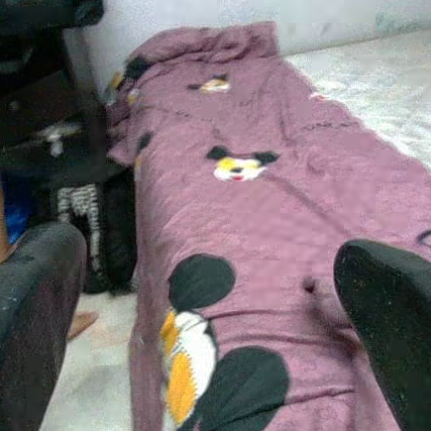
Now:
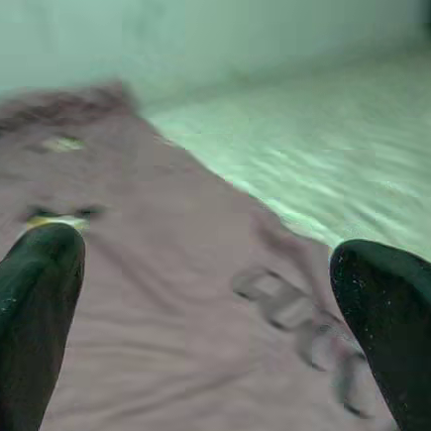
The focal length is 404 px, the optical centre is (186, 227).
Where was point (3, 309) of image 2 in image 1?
on the gripper
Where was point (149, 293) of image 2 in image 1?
[343, 231]
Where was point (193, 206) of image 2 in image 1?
[364, 163]
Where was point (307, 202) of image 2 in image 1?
out of view
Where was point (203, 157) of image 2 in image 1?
[355, 113]
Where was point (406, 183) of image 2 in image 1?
out of view
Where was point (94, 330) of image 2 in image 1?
[307, 252]
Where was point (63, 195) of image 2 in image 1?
[234, 136]
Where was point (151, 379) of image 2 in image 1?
hidden
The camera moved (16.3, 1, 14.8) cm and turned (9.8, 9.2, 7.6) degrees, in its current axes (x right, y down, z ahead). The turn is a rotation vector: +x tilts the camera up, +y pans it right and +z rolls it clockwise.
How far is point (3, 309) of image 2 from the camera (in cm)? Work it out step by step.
Same point in image 1: it moves with the camera, so can't triangulate
Depth ≈ 6.3 cm
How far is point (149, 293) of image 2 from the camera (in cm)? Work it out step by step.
Same point in image 1: (343, 231)
Lens distortion: small
Corrected for the turn = (343, 231) rotated by (-9.8, -9.2, -7.6) degrees = (277, 283)
Disparity in x = 277 − 149 = 128 px
Pixels from centre = 277 − 186 = 91 px
Depth = (focal length × move right − pixels from centre × move ahead) / disparity = (404 × 16.3 − 91 × 14.8) / 128 = (6585.2 − 1346.8) / 128 = 5238.4 / 128 = 40.9 cm
